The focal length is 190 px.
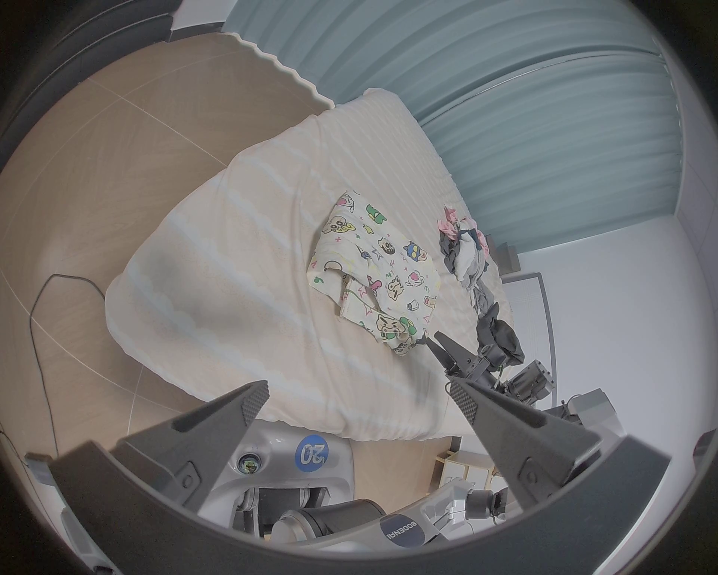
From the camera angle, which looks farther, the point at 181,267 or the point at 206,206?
the point at 206,206

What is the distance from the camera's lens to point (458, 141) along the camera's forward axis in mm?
1084

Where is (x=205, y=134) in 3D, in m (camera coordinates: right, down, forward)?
(-0.606, -0.607, 0.513)

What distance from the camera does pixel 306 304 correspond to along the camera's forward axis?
0.252m

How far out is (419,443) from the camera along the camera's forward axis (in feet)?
3.855

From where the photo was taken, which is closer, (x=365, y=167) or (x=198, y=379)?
(x=198, y=379)

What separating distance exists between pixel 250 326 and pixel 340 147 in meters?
0.417

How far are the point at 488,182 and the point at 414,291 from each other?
153.8 centimetres

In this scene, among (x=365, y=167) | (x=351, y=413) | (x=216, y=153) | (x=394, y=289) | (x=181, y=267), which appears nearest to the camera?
(x=181, y=267)

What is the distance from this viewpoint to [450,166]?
127.5cm

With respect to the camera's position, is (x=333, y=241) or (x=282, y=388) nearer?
(x=282, y=388)

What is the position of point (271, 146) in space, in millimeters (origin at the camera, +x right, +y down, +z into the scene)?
(-151, -242, 272)

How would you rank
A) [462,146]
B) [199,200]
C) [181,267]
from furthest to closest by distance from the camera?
[462,146], [199,200], [181,267]

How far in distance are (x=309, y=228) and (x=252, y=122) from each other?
2.899ft

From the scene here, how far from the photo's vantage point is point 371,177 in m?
0.442

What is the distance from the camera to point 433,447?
1.272 meters

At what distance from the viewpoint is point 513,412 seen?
0.049 meters

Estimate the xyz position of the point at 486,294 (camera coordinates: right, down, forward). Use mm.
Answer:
(651, 37, 879)

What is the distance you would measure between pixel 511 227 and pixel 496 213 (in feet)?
0.882

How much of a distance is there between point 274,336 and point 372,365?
17.6 cm

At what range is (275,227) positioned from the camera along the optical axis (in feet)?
0.806

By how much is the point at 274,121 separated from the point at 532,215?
2118 millimetres

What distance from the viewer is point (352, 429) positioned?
0.953ft
